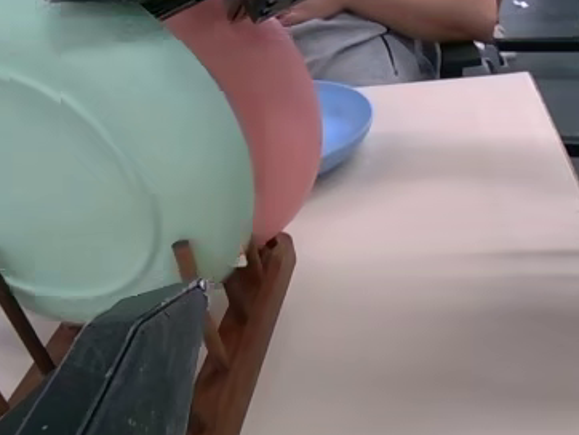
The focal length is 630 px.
Which has the larger distance to the camera, the spot at <333, 315> or the spot at <111, 394>?
the spot at <333, 315>

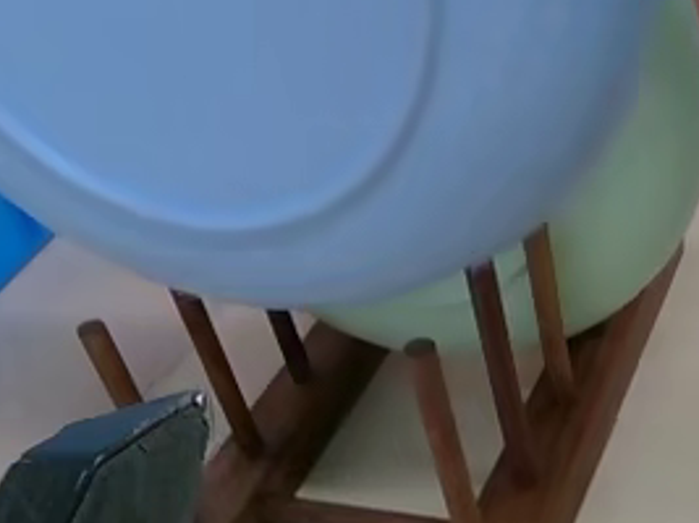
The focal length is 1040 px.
Which has the larger distance to the camera, the spot at <645, 375> or the spot at <74, 166>?
the spot at <645, 375>

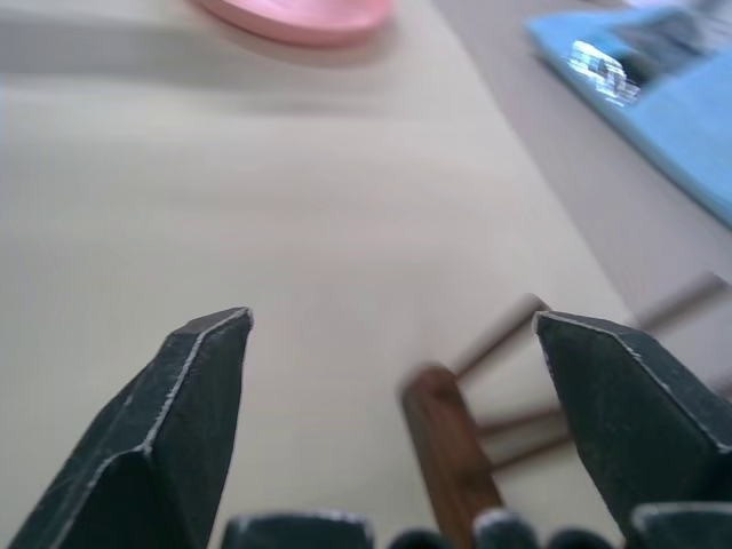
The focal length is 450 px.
Which has the larger distance to the camera, the spot at <561, 221> or the spot at <413, 508>?
the spot at <561, 221>

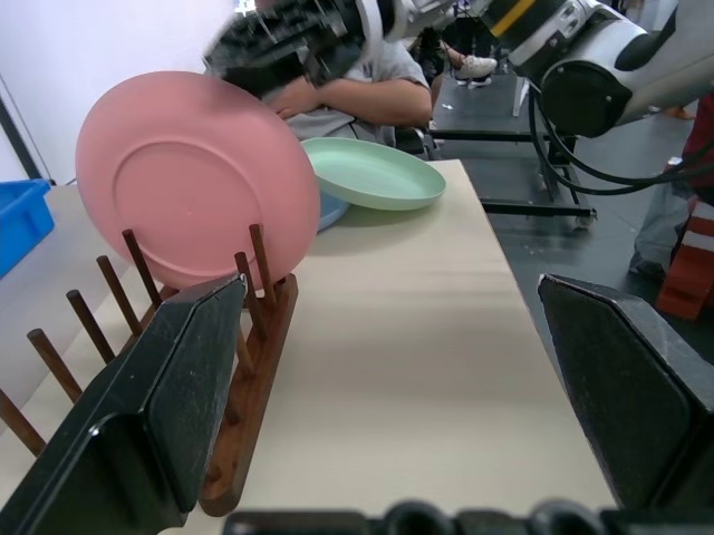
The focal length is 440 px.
Which has the larger distance to the camera, the spot at <520, 39> or the spot at <103, 302>?
the spot at <103, 302>

